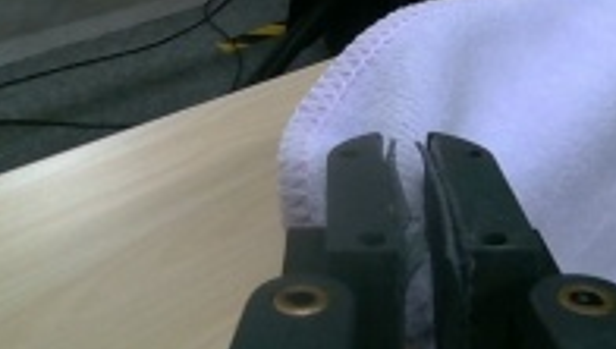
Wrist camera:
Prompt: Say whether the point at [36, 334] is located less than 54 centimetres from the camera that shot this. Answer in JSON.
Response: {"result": true}

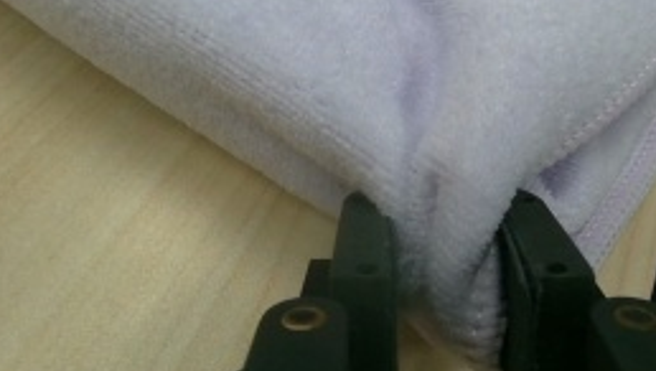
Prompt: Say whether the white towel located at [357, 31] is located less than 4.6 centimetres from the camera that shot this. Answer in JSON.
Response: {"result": false}

